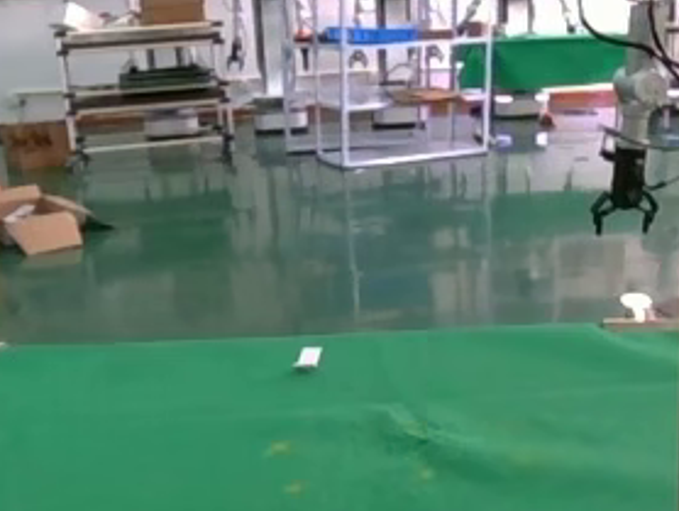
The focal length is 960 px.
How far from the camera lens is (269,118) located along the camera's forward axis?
5918 millimetres

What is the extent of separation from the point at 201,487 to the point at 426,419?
0.626 ft

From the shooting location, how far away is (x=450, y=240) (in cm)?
406.1

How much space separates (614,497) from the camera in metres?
0.631

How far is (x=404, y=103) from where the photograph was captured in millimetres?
5749

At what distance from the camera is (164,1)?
5.477 m

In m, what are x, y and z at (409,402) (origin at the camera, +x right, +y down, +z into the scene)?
(0.058, 0.123, 0.797)

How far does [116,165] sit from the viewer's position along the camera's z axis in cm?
568.9

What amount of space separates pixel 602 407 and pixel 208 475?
316 mm

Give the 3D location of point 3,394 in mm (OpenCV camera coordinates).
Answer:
(-305, 127, 863)

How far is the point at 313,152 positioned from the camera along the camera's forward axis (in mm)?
5554

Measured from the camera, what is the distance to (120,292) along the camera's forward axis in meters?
3.628

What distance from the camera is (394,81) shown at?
5631mm

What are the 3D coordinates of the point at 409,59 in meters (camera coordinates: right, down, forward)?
(0.399, -1.109, 5.606)
